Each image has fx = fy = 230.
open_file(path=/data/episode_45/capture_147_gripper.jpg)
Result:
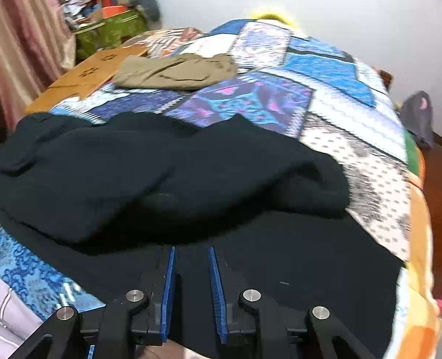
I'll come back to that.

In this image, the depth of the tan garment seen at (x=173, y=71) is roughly 509 millimetres.
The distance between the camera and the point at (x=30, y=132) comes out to 298 millimetres.
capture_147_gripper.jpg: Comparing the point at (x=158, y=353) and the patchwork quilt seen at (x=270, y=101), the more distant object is the patchwork quilt seen at (x=270, y=101).
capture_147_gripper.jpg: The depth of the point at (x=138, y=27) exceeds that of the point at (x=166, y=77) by 933 millimetres.
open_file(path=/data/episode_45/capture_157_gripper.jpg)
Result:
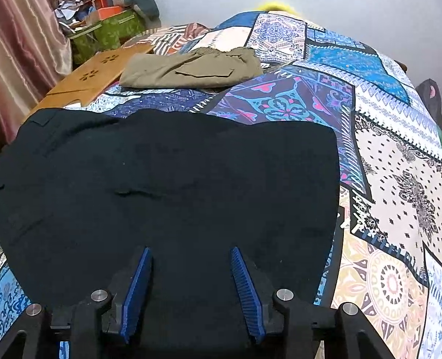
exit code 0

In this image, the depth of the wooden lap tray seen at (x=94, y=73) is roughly 669 millimetres.
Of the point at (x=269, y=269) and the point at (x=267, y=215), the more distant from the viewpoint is the point at (x=267, y=215).
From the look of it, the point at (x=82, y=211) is 158 millimetres from the camera.
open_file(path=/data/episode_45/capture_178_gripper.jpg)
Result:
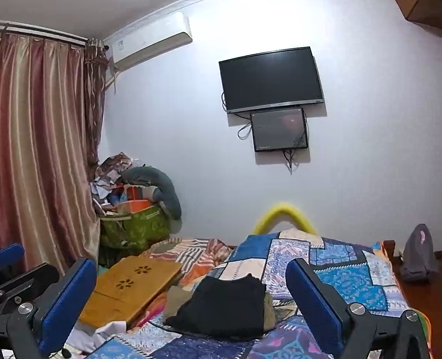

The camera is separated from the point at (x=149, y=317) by 558 millimetres.
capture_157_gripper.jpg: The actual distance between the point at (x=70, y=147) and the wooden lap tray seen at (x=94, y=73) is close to 616 millimetres.
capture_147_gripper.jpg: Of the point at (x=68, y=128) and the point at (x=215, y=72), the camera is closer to the point at (x=68, y=128).
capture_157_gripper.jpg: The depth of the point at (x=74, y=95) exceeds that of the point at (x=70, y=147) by 341 millimetres.
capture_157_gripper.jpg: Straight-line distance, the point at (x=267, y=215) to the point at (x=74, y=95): 722 millimetres.
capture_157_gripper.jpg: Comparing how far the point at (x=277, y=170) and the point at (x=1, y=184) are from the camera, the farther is the point at (x=1, y=184).
